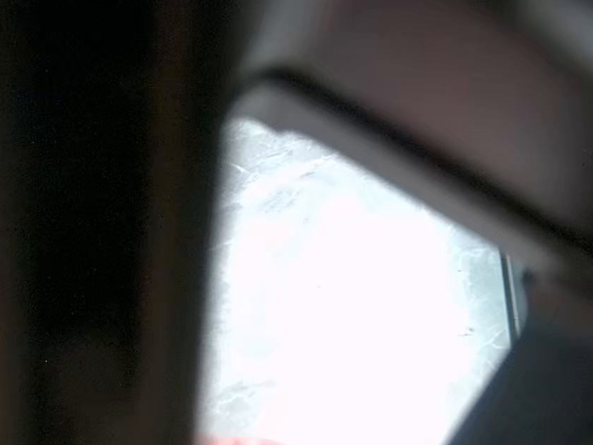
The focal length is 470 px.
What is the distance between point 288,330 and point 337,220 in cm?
9.1

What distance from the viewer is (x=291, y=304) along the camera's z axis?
0.860 ft

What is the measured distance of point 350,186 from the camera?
34.2cm

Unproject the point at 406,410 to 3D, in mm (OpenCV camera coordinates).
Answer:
(50, 84, 232)

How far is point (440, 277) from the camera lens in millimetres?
296

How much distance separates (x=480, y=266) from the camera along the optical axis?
0.31m

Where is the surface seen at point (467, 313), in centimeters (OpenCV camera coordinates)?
(9.3, 4.8, 28.0)

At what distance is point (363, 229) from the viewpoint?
314mm

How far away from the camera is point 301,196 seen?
326 mm

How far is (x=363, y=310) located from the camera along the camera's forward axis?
0.27 meters

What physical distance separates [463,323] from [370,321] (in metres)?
0.05

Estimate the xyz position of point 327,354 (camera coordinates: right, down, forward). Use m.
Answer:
(0.014, 0.063, 0.246)

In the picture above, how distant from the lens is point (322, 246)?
0.974 feet

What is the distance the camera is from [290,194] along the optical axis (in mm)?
325
